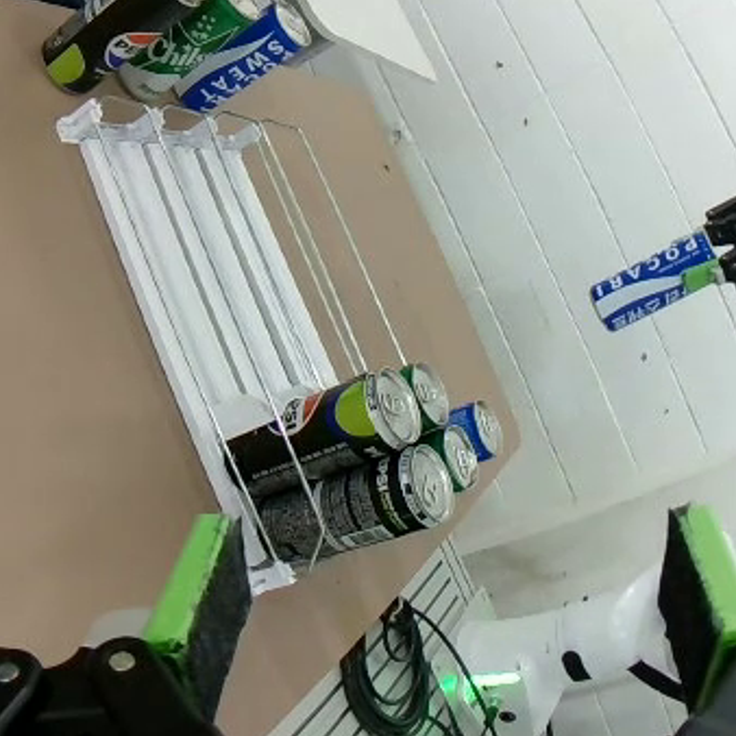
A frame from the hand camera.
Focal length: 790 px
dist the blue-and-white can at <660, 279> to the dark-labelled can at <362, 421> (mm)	385
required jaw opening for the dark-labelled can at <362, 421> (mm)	54
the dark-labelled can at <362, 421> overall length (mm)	136
